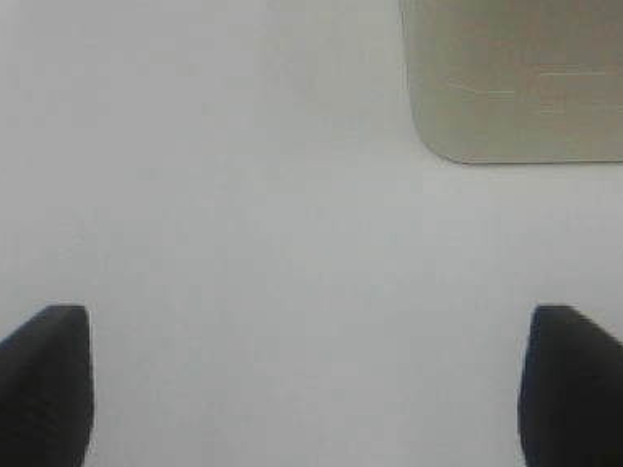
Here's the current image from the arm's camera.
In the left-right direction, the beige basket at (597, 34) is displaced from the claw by 13.1 cm right.
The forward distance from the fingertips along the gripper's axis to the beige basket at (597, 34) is 24.5 cm.
